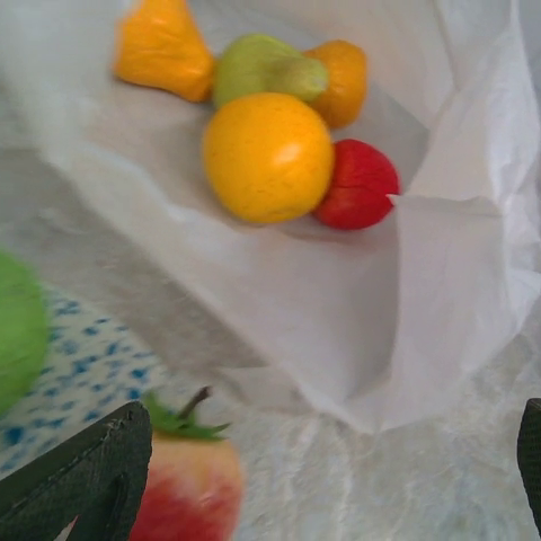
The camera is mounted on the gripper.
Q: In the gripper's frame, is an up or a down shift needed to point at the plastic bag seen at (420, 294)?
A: For pointing at the plastic bag seen at (420, 294), the required vertical shift in the end effector's frame is down.
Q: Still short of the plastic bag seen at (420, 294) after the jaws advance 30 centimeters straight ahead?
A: no
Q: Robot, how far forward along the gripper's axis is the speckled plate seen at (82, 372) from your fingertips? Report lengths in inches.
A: Around 3.5 inches to go.
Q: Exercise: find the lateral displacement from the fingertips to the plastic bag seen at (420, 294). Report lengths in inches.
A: About 1.6 inches to the right, I think.
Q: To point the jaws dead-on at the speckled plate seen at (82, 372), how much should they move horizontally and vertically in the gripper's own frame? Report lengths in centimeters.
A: It's 11.6 centimeters to the left and 6.2 centimeters down.
